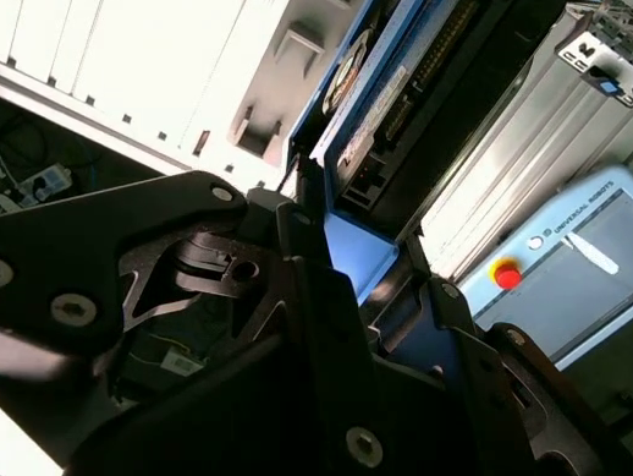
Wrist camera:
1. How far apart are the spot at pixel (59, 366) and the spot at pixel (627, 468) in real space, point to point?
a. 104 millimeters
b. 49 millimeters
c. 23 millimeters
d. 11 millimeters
a.
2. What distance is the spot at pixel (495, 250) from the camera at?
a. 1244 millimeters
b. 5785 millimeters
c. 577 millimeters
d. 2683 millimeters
c.
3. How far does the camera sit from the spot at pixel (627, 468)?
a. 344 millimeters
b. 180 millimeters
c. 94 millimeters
c.
